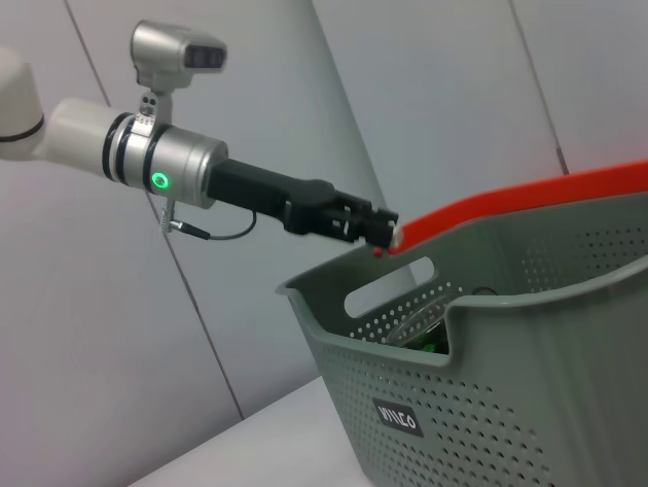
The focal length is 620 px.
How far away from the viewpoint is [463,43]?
2.111 ft

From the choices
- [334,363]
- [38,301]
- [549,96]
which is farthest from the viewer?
[38,301]

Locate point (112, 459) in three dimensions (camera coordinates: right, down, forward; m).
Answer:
(-0.272, 0.278, 0.810)

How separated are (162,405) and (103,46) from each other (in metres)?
0.479

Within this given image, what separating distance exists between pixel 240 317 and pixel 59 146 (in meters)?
0.435

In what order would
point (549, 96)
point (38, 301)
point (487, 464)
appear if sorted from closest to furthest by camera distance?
1. point (487, 464)
2. point (549, 96)
3. point (38, 301)

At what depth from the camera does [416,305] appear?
0.638m

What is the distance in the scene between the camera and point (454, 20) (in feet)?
2.114

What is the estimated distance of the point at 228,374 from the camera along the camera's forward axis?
883mm

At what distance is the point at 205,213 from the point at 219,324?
0.518 feet

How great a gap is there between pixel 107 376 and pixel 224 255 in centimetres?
22.0

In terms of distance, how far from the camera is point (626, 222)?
0.515m

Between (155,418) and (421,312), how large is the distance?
413mm

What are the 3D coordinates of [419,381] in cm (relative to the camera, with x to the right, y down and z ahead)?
(5.7, 8.3, 37.5)

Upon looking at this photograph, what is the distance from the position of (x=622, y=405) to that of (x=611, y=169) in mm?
293

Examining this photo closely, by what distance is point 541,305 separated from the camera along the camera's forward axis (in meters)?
0.265

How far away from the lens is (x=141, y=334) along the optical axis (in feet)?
2.736

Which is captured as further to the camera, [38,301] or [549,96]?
[38,301]

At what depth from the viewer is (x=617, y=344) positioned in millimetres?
267

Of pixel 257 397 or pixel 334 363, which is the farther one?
pixel 257 397

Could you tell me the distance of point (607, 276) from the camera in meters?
0.259

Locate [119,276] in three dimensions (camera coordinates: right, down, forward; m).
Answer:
(-0.268, 0.043, 0.825)

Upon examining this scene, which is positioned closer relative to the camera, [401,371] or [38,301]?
[401,371]
